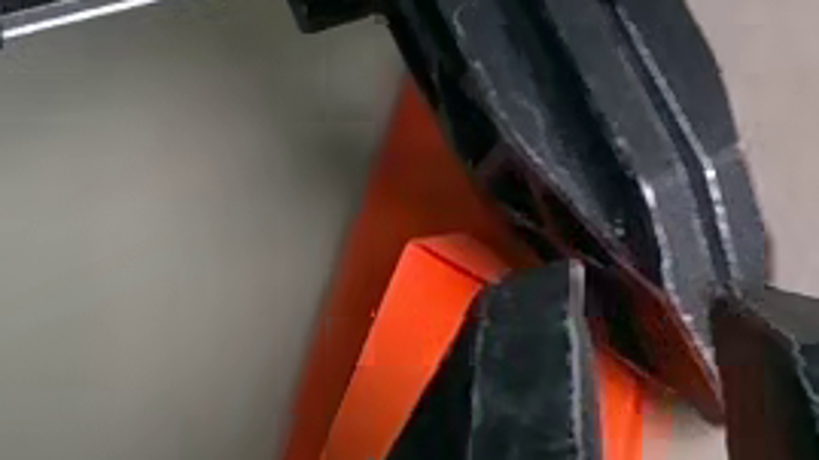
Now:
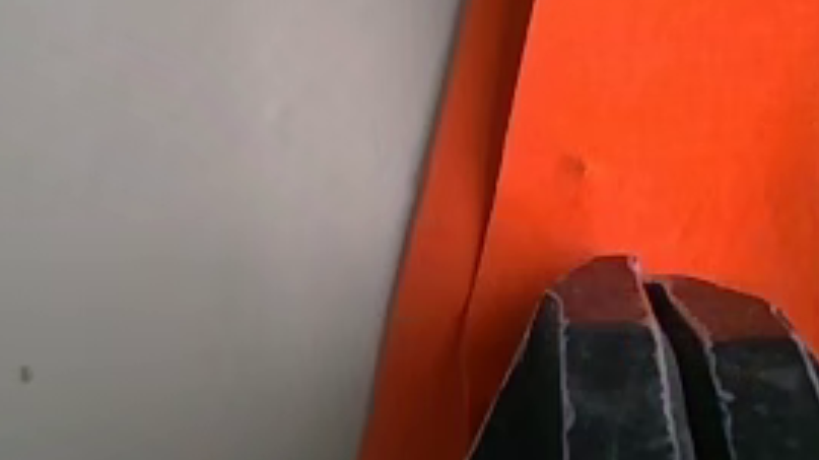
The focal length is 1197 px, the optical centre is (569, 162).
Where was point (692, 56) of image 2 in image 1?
out of view
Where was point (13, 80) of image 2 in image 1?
out of view
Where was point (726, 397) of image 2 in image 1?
on the gripper
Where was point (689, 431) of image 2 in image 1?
on the gripper
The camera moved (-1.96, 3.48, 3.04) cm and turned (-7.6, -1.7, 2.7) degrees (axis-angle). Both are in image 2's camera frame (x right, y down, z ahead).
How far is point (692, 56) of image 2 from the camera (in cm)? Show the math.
Match in image 1: out of view, so can't triangulate
Estimated depth ≈ 11.2 cm
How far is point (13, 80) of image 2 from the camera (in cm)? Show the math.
Match in image 1: out of view, so can't triangulate
Estimated depth ≈ 12.9 cm
